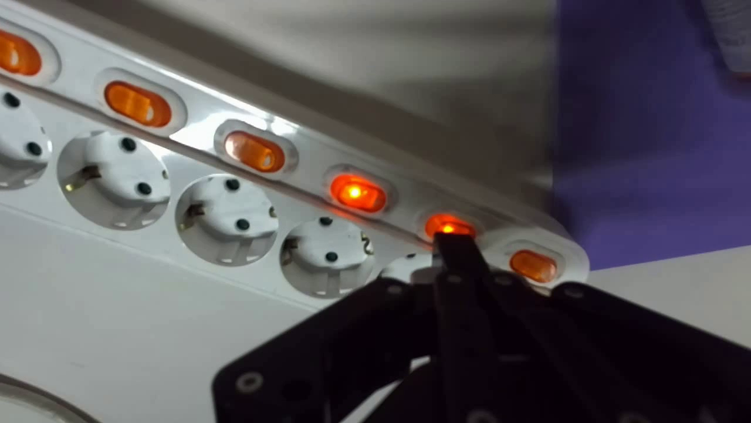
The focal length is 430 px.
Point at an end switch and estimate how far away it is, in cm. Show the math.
Location: (533, 265)
Opposite edges: (511, 256), (556, 275)
Span in pixels = sqrt((556 - 511)^2 + (275 - 256)^2) = 49 px
Actual span: about 2.2 cm
Depth = focal length * actual span / span in pixels = 430 * 2.2 / 49 = 19.3 cm
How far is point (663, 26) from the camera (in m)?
0.18
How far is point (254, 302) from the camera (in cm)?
23.1
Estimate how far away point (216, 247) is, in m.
0.19
